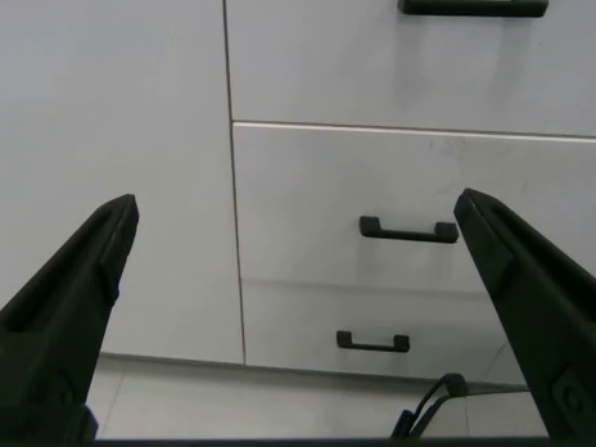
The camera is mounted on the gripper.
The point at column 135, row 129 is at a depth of 15 inches.
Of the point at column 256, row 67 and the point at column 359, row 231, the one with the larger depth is the point at column 359, row 231.
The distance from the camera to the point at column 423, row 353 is 23 inches.
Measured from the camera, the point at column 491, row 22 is 13 inches away.
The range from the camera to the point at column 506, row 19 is 13 inches.
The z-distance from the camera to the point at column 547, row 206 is 17 inches.
